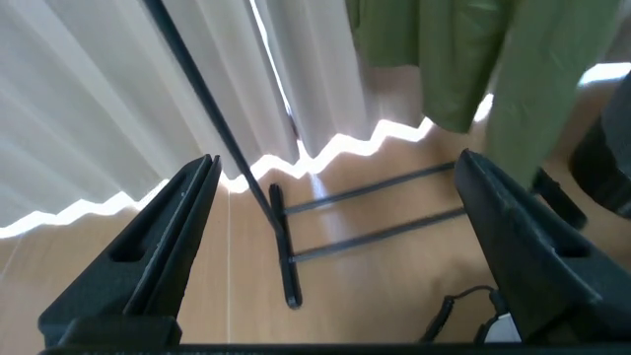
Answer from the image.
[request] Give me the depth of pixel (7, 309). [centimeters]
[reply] Pixel (7, 309) sits about 83 centimeters away.
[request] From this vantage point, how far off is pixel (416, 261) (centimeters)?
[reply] 76 centimeters from the camera.
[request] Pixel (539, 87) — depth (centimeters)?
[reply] Depth: 35 centimeters.
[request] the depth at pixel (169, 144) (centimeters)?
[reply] About 88 centimeters.
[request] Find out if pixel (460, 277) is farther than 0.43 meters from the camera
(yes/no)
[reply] yes
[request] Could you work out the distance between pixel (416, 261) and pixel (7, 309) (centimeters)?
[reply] approx 108 centimeters
